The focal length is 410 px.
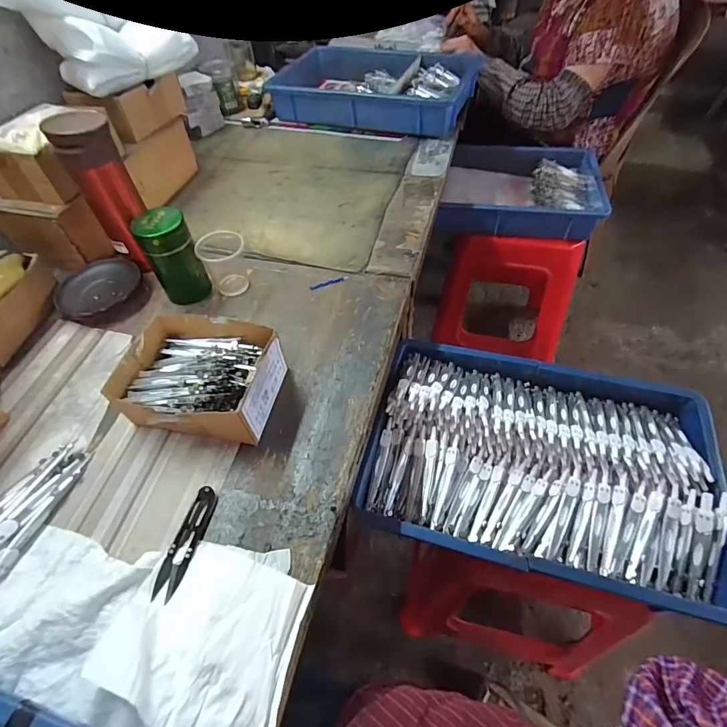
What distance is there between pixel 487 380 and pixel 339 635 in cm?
62.5

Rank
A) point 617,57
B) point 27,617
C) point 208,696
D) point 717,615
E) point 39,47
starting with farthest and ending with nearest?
point 617,57, point 39,47, point 717,615, point 27,617, point 208,696

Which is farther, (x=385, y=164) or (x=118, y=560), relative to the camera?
(x=385, y=164)

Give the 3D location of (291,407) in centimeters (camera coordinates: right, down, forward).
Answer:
(-8.3, 5.1, 47.5)

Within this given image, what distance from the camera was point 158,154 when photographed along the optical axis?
70.6 cm

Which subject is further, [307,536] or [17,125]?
[17,125]

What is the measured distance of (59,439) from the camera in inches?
18.09

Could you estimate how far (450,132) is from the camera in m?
0.830

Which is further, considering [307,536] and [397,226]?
[397,226]

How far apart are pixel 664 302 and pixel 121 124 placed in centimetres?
143.6

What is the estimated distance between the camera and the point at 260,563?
1.207 feet

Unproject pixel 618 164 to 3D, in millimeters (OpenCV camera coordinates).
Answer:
(679, -531, 1097)

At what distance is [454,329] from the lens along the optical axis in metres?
1.068

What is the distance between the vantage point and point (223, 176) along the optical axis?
2.582 feet

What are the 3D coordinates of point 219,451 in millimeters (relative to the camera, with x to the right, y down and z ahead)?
(-155, 95, 445)

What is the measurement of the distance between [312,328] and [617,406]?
432 mm

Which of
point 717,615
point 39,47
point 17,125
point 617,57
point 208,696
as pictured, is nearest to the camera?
point 208,696

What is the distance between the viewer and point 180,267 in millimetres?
546

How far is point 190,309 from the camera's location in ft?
1.901

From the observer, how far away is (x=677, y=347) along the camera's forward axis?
4.003ft

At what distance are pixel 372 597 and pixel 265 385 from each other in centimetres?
65.8

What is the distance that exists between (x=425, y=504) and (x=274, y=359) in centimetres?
25.8

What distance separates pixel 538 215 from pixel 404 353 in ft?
1.540
